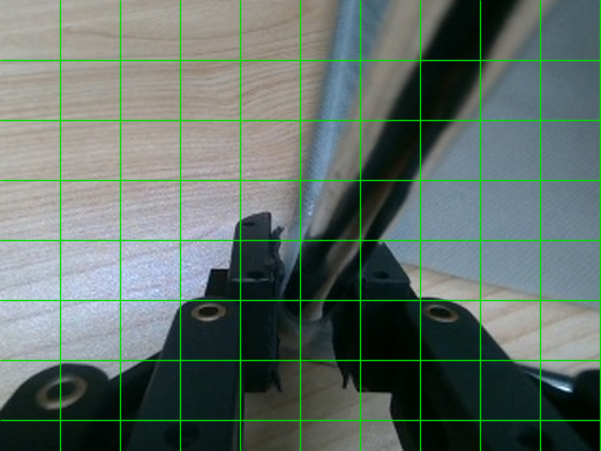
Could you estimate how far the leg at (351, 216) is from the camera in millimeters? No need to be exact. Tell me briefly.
Around 59mm.
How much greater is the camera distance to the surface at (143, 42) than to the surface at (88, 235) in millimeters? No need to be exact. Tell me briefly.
Something like 39mm.
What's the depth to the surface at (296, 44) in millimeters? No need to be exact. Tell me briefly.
Approximately 161mm.
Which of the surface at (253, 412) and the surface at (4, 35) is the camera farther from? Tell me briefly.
The surface at (4, 35) lies farther out.
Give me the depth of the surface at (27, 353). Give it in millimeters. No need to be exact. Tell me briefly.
That's 92mm.
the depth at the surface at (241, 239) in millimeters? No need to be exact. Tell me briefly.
88mm from the camera.
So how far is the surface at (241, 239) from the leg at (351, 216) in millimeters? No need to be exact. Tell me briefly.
Somewhere around 35mm.
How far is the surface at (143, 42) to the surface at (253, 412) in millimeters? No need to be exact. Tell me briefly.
Just about 132mm.
